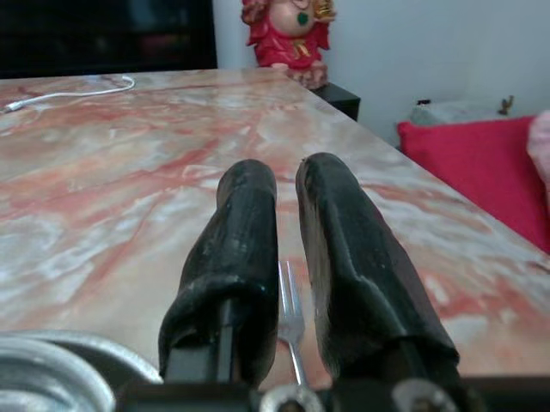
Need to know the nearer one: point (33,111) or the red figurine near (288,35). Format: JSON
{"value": "point (33,111)"}
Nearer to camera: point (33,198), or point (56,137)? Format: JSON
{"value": "point (33,198)"}
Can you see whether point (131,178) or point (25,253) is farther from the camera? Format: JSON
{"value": "point (131,178)"}
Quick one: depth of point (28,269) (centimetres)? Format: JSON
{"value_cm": 25.4}
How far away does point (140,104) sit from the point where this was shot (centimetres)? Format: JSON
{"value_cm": 58.3}
